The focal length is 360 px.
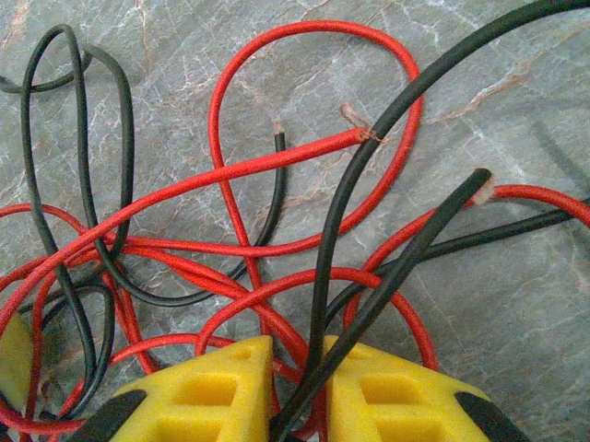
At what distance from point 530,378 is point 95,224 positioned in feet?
0.49

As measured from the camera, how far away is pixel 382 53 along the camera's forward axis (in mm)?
108

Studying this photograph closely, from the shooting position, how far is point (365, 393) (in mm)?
70

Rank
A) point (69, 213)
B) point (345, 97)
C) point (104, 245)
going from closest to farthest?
point (345, 97), point (104, 245), point (69, 213)

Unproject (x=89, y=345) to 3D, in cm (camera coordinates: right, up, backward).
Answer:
(-7.8, -4.8, -13.3)

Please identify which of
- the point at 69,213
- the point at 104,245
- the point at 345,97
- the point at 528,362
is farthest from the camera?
the point at 69,213

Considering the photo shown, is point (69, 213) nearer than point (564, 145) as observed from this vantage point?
No

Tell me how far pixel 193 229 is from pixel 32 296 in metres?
0.09

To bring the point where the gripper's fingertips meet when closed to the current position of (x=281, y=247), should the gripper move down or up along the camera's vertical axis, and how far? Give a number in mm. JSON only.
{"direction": "up", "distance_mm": 26}

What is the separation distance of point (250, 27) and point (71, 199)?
10.7 cm

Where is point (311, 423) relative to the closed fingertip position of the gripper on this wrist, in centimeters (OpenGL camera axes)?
(0.3, -2.2, -0.5)

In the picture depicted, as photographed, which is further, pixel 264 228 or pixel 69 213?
pixel 69 213

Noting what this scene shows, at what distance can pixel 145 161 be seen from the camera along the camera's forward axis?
0.467 feet

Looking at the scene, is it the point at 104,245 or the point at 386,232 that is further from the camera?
the point at 104,245

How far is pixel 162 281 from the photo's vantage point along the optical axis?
134 millimetres

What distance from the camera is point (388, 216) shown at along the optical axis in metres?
0.10

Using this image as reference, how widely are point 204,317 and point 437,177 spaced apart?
0.293ft

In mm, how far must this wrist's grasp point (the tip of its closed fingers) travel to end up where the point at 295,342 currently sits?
8

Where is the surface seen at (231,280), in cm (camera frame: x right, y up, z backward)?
(-2.2, -2.0, -11.8)

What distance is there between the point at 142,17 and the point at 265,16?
60 mm

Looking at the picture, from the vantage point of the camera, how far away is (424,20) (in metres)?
0.10

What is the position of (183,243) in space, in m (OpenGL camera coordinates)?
(-0.040, -0.009, -0.125)

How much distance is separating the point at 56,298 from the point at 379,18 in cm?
16.7

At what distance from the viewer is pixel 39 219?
15.0 centimetres

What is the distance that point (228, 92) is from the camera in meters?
0.13

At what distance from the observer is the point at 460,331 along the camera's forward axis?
9.4 centimetres

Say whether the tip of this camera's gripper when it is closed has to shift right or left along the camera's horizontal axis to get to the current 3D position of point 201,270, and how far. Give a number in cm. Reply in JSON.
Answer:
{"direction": "left", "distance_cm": 3.3}
